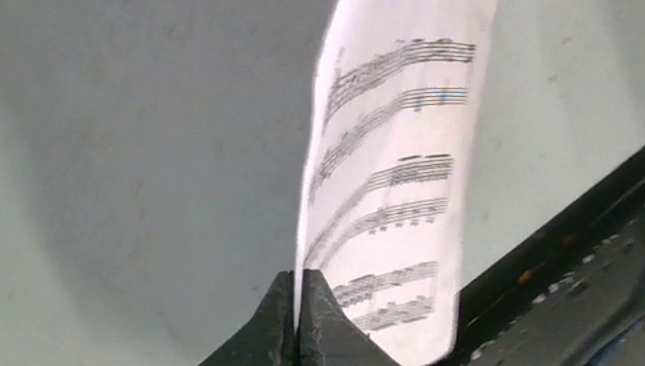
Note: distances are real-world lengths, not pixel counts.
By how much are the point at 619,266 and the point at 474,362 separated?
0.127 meters

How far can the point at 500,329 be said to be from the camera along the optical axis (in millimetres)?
308

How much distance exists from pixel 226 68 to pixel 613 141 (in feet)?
0.836

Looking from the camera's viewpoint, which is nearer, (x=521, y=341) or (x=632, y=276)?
(x=521, y=341)

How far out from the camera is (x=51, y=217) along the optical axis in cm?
20.4

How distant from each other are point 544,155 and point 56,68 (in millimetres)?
257

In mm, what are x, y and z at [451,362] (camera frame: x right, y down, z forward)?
(67, 93, 293)

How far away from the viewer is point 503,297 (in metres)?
0.317

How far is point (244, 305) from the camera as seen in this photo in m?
0.239

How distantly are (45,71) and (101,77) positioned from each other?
19 millimetres

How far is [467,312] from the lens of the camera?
11.92 inches

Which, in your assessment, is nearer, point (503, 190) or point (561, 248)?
point (503, 190)

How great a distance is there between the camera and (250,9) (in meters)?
0.245

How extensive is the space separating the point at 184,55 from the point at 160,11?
0.019m

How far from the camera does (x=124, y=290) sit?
21.5 cm

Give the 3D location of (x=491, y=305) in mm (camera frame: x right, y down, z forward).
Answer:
(93, 67, 313)

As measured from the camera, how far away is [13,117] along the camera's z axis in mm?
199

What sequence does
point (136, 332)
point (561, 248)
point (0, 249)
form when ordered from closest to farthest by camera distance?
point (0, 249) < point (136, 332) < point (561, 248)

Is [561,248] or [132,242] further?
[561,248]

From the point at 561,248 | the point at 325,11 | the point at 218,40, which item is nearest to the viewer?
the point at 218,40

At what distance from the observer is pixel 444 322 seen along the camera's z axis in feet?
0.939

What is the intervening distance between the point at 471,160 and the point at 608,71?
0.127 metres

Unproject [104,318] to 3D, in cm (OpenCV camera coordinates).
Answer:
(-8.3, 5.1, 21.2)
